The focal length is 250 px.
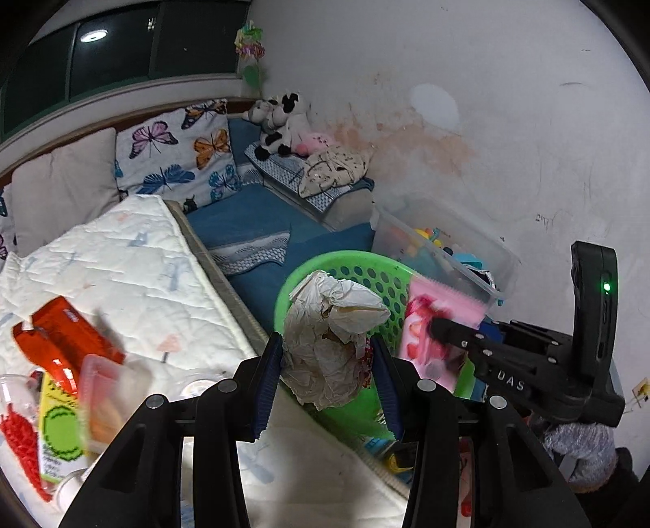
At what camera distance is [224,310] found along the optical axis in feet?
0.878

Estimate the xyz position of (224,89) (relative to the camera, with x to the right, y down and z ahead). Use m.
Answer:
(-0.757, -1.412, 1.389)

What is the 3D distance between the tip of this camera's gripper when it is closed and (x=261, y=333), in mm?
157

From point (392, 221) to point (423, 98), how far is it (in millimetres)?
539

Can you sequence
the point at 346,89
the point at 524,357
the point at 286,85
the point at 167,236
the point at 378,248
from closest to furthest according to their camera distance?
the point at 524,357, the point at 167,236, the point at 378,248, the point at 346,89, the point at 286,85

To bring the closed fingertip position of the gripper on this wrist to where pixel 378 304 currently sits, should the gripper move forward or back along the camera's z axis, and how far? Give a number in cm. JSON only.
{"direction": "back", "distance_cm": 2.3}

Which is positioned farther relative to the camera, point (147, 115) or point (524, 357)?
point (147, 115)

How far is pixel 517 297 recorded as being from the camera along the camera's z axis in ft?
2.280

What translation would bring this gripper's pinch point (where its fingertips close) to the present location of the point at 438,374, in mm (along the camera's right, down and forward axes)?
(94, 47, 51)

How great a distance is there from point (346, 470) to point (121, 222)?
20.07 inches

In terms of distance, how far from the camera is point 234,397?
2.71 inches

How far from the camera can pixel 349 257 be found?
1.191 feet

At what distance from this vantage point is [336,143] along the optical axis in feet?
3.433

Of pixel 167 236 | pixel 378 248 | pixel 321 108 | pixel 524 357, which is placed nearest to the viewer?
pixel 524 357

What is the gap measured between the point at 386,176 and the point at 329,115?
436mm

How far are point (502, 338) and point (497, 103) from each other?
78.8 centimetres

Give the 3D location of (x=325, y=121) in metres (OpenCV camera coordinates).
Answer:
(0.003, -0.756, 1.054)

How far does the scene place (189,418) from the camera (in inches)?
2.45

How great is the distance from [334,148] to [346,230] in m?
0.381

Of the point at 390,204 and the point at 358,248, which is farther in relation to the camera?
the point at 358,248

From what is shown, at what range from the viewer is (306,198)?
960 mm

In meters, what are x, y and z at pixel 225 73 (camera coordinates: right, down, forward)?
(-0.752, -1.537, 1.315)

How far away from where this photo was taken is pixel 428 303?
8.09 inches

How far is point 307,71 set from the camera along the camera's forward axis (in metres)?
0.976

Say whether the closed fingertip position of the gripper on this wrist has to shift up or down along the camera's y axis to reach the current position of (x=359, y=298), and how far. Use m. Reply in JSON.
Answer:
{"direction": "up", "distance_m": 0.025}

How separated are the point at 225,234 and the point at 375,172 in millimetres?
655

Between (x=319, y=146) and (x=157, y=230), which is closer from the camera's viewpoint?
(x=157, y=230)
